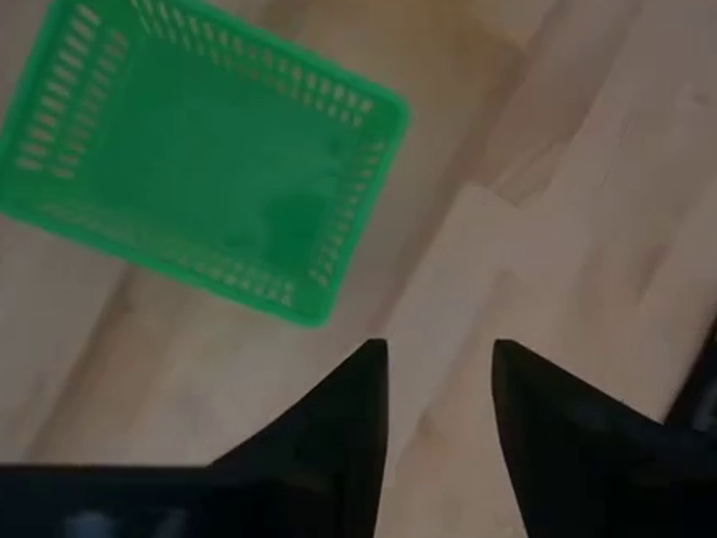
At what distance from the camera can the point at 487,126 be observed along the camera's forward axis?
30.2 centimetres

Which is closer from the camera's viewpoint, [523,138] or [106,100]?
[106,100]

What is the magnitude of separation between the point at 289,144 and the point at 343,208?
0.045 m

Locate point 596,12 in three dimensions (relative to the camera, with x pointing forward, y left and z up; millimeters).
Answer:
(303, -141, 152)

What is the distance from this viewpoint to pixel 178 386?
29.8 cm

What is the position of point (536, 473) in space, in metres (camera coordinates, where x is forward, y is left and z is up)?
(0.080, -0.028, -0.032)

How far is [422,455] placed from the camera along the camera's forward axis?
1.043 ft

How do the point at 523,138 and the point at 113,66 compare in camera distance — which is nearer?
the point at 113,66

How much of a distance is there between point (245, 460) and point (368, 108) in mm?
237

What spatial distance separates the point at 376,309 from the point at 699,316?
215 millimetres

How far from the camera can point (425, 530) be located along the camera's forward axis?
323 millimetres

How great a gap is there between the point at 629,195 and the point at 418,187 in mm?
134

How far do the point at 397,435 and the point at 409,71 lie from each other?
8.31 inches

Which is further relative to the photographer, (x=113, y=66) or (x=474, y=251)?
(x=474, y=251)

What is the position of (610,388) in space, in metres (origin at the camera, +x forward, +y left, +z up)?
(0.327, -0.162, -0.077)

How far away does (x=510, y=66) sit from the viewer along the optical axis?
30.0 cm

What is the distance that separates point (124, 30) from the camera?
26.9 centimetres

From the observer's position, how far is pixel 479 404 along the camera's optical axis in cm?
31.9

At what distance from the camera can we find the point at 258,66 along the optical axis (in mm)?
271

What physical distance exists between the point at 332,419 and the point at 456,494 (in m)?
0.288

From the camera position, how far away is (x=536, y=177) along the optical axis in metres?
0.308
